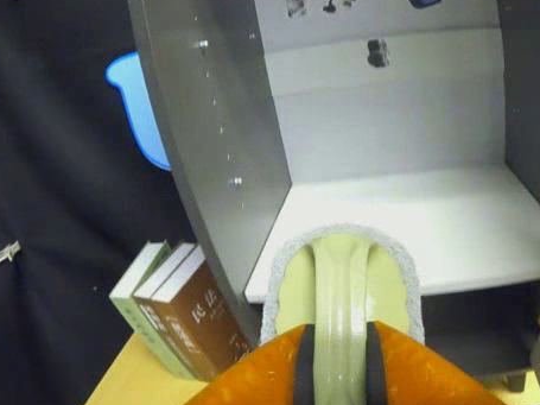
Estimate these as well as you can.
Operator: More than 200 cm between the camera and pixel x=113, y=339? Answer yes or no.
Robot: No.
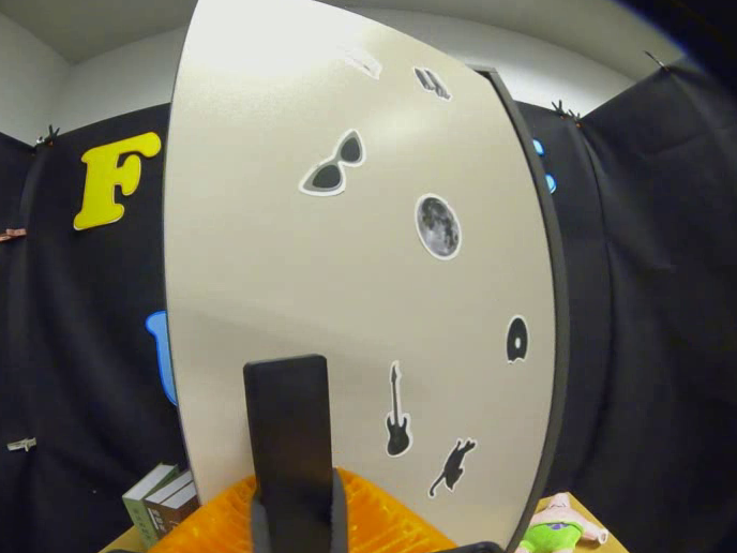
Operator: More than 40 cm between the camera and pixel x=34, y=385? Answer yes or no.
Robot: Yes.
